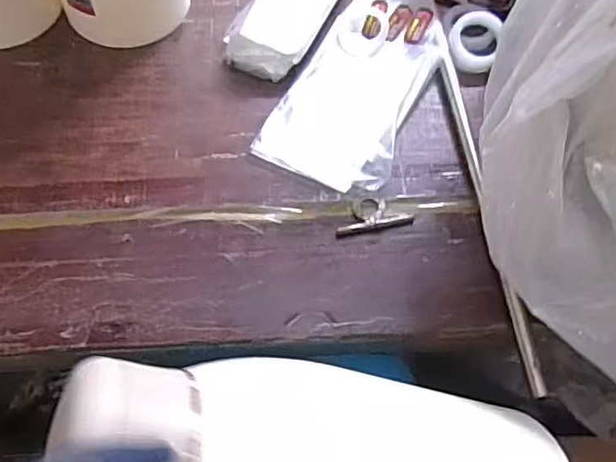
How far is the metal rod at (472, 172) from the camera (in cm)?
55.1
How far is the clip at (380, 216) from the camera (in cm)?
54.8
